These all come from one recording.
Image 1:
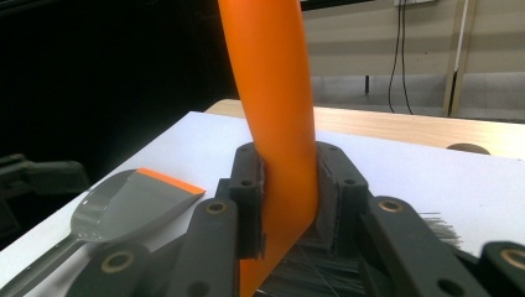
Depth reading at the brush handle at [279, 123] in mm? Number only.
76
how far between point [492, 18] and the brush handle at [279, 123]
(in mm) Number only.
1450
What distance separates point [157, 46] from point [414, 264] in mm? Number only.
1409
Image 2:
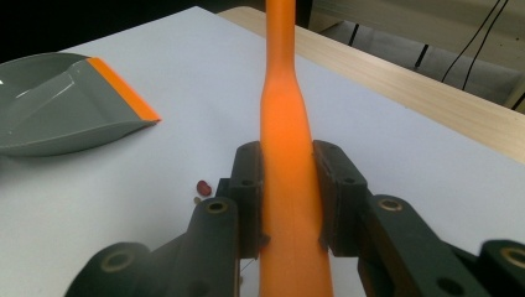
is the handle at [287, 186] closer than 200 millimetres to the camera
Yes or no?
yes
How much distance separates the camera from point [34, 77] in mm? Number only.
305
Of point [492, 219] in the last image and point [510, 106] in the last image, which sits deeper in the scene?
point [510, 106] in the last image
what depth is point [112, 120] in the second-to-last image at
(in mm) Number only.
1055
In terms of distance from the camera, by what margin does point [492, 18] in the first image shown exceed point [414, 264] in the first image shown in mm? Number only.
1023
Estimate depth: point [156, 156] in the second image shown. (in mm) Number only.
229
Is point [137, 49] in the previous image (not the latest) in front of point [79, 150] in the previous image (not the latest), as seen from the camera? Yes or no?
no
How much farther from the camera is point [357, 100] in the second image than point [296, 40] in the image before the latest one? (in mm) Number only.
195
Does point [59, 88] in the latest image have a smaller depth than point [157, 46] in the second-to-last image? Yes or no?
yes
